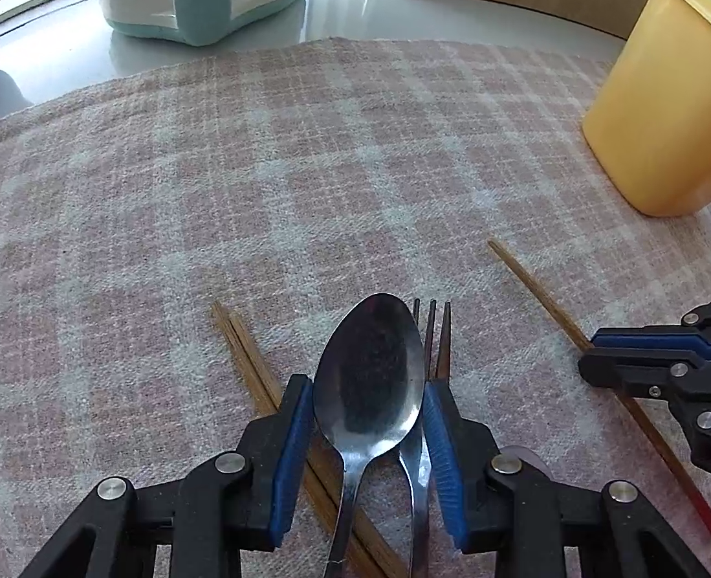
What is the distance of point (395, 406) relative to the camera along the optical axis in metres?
0.119

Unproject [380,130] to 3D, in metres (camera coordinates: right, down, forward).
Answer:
(0.013, -0.083, 0.196)

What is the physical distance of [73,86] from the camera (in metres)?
0.188

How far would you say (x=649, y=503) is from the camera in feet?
0.179

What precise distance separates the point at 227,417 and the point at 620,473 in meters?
0.166

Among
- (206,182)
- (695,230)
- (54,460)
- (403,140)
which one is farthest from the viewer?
(695,230)

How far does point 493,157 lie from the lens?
0.665ft

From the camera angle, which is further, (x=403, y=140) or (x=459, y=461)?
(x=403, y=140)

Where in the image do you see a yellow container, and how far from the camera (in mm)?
(680, 100), 143 mm

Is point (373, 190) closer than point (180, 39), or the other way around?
point (373, 190)

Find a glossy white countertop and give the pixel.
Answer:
(41, 66)

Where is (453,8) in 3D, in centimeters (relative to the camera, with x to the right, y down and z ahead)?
(9.2, -26.8, 30.3)

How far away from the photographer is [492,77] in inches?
9.54

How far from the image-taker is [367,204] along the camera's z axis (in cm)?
17.3

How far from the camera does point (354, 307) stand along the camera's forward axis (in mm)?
139

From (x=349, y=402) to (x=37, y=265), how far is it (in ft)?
0.481

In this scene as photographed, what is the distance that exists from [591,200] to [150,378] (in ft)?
0.797

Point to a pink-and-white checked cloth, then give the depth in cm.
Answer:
[105,216], 15.1 cm

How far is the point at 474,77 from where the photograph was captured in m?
0.238

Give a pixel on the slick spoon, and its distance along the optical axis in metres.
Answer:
(369,371), 0.125 metres

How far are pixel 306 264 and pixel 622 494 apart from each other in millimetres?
132
